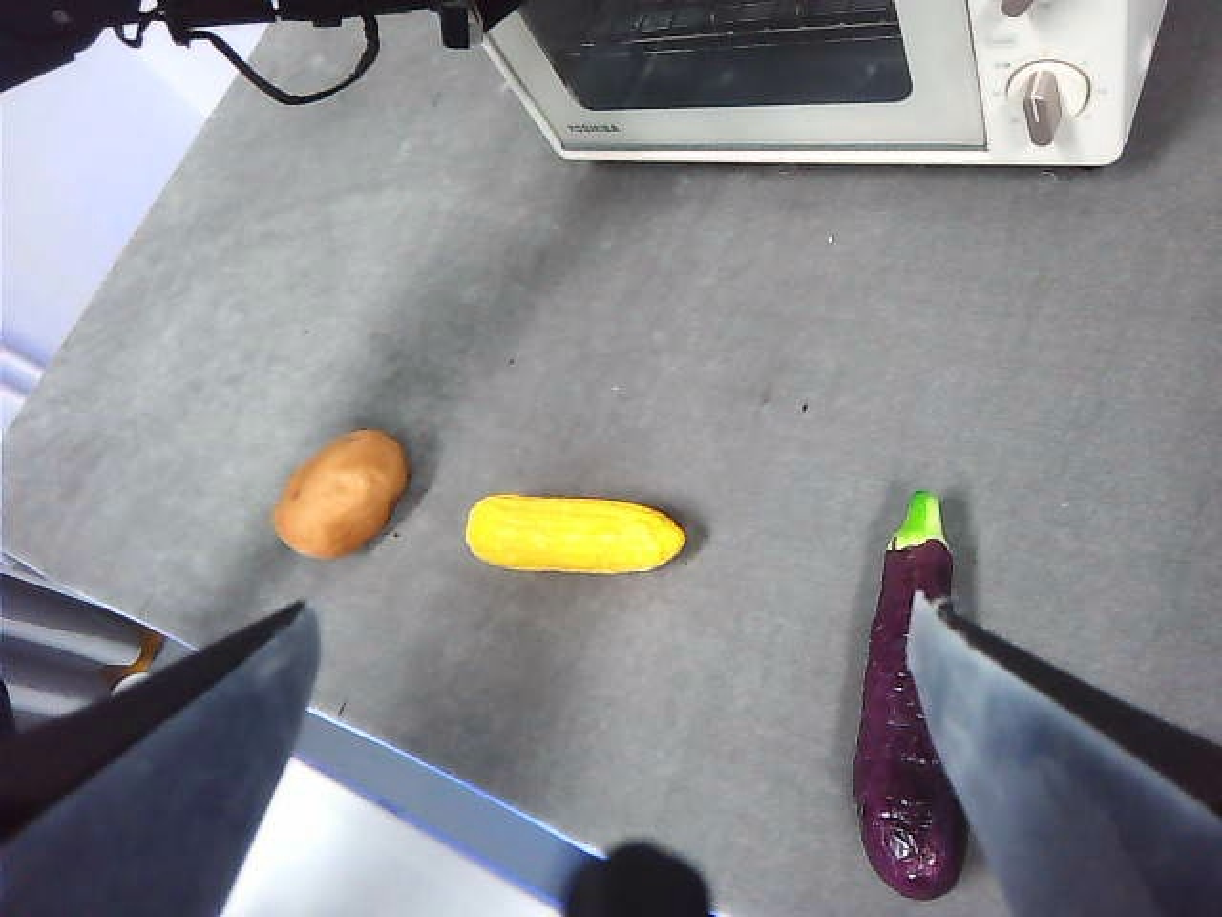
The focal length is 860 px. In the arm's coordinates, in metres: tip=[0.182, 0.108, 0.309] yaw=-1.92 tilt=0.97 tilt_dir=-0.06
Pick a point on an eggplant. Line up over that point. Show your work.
Eggplant: pixel (913, 826)
Spot straight below the gripper: (871, 845)
Offset right in the picture ≈ 0.018 m
Offset up in the picture ≈ 0.007 m
Picture right, in the arm's axes = (cos(yaw), sin(yaw)) = (cos(-1.92), sin(-1.92)) = (-0.342, -0.940)
Picture up, in the arm's axes = (-sin(yaw), cos(yaw)) = (0.940, -0.342)
Move = offset right × picture right + offset up × picture up = 0.018 × (-0.342, -0.940) + 0.007 × (0.940, -0.342) = (0.000, -0.019) m
Goal = tip + move = (0.182, 0.108) + (0.000, -0.019) = (0.182, 0.089) m
Length of the move = √(0.000² + (-0.019)²) = 0.019 m
Lined up before the move (within 0.02 m)? 0.019 < 0.02, so yes
